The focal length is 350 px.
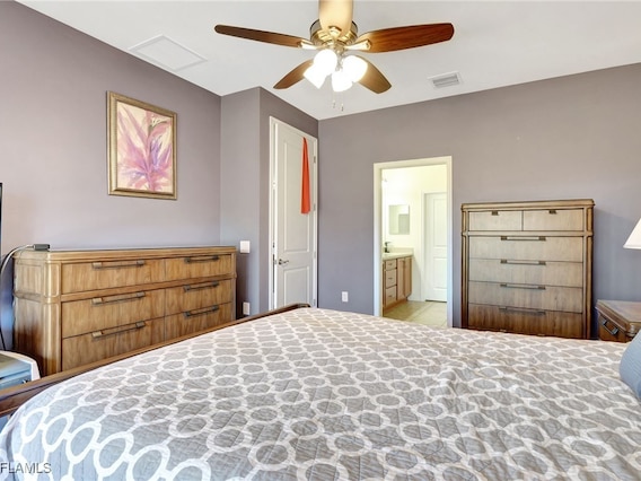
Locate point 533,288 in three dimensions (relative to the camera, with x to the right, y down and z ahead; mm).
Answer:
(1754, 395, 2788)

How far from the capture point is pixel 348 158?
13.8ft

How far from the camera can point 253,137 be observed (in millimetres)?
3459

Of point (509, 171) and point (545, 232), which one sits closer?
point (545, 232)

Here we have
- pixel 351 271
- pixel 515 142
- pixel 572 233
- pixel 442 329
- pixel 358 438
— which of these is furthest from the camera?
pixel 351 271

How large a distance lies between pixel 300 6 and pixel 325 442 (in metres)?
2.38

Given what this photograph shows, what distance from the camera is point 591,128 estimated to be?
118 inches

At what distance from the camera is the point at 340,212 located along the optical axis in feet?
14.0

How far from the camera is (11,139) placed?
2226mm

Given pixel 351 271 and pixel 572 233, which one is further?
pixel 351 271

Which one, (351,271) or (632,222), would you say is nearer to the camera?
(632,222)

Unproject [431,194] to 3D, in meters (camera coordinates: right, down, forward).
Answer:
(2.05, -0.84, 6.29)

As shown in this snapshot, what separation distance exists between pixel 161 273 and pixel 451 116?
3.13 meters

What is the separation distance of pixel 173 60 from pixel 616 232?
4034mm

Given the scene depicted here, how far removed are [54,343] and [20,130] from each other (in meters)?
1.37

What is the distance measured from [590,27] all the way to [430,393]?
2.86 meters

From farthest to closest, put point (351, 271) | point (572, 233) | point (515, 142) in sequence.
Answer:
1. point (351, 271)
2. point (515, 142)
3. point (572, 233)

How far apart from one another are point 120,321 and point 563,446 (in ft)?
7.79

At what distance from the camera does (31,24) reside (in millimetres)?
2308

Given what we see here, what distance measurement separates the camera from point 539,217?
275 centimetres

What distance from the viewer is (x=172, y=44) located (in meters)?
2.68

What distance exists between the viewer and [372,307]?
13.3ft

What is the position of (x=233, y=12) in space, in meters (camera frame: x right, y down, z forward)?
(-0.56, -1.48, 2.28)
